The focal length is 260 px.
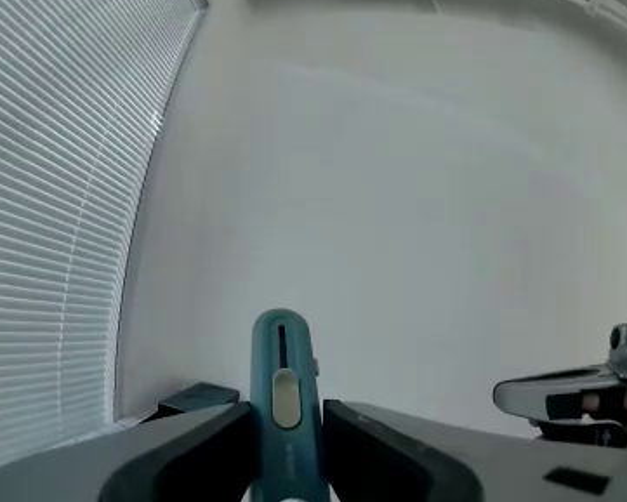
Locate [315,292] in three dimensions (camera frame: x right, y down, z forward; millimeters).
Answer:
(6, 122, 763)

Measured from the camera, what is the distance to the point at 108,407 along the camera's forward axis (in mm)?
467

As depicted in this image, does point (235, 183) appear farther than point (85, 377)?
Yes

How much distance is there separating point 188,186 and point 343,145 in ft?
1.78

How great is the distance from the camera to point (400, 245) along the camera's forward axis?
77.0cm

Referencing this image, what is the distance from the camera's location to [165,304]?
71.0 centimetres

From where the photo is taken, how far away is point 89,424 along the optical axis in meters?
0.41

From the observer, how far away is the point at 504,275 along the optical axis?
71.5cm

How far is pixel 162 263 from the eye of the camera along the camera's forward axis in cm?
69.8

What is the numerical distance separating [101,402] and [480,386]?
3.378 ft

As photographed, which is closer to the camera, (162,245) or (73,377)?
(73,377)

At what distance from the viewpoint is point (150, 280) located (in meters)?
0.65

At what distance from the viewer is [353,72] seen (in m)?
0.95

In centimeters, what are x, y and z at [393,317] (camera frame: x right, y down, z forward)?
(23.0, 18.4, 72.3)

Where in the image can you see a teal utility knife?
(287, 409)

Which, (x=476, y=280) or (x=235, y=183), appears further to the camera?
(x=235, y=183)

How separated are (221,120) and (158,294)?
696 millimetres

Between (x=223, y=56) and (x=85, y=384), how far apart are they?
1286 millimetres
